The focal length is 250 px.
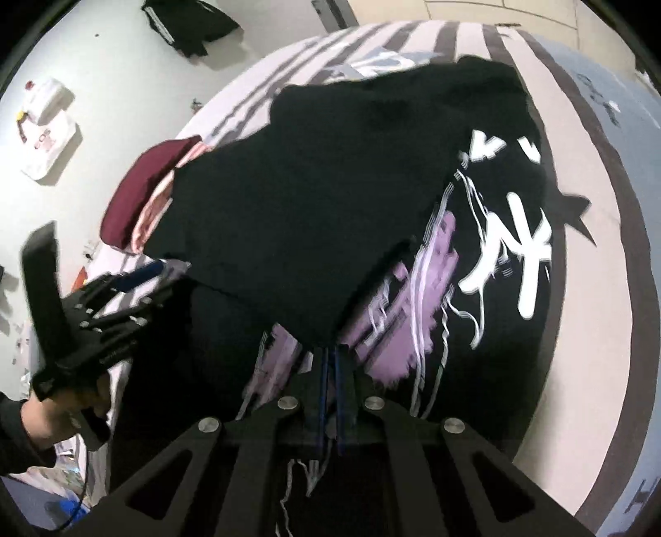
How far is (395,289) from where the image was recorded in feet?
0.437

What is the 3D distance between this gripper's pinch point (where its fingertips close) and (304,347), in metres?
0.020

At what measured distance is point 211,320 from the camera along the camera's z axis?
17.4cm

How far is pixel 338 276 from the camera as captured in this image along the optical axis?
14.6 cm

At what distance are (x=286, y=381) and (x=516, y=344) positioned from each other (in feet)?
0.412

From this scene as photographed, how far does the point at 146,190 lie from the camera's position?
1.011 ft

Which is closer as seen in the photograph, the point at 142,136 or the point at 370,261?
the point at 370,261

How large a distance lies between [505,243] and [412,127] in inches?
4.70

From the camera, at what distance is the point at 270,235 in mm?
180

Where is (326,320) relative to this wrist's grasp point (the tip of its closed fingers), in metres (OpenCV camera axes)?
(-0.004, -0.018, 0.010)

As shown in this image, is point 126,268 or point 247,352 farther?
point 126,268

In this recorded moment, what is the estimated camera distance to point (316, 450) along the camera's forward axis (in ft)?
0.215

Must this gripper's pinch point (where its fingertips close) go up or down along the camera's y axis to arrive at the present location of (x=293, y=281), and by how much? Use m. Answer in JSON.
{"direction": "up", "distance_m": 0.040}

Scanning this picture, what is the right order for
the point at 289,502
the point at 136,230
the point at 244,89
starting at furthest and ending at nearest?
the point at 244,89 → the point at 136,230 → the point at 289,502

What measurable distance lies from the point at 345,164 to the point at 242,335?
0.143 meters

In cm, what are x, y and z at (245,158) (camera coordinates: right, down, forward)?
(-9.3, -13.9, 24.1)

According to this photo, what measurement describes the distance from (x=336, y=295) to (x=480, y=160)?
13.7cm

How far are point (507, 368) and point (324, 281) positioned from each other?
11.0cm

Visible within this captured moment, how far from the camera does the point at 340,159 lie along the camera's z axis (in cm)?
18.0

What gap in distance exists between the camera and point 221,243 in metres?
0.201

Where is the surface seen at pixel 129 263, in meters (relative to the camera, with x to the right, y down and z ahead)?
(-0.331, -0.039, 0.324)

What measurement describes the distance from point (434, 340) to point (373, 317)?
0.034m

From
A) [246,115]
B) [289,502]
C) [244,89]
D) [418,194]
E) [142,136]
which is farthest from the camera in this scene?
[142,136]

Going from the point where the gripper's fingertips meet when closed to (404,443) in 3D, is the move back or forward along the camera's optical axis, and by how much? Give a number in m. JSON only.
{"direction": "back", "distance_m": 0.068}

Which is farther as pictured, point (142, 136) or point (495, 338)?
point (142, 136)

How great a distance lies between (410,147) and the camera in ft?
0.534

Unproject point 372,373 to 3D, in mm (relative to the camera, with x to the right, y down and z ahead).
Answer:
(20, 43, 121)
